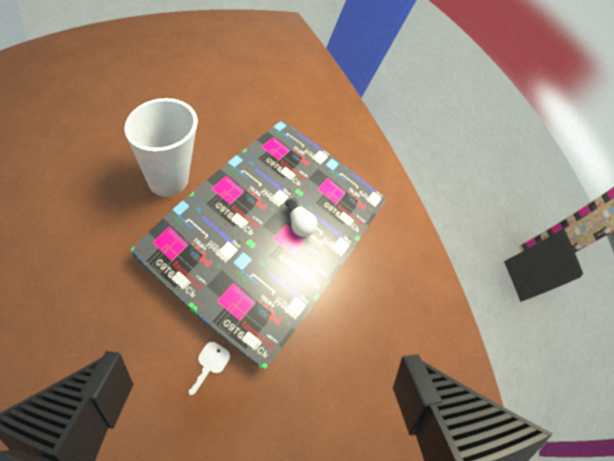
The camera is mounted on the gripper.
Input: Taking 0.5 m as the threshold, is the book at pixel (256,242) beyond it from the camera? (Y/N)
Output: N
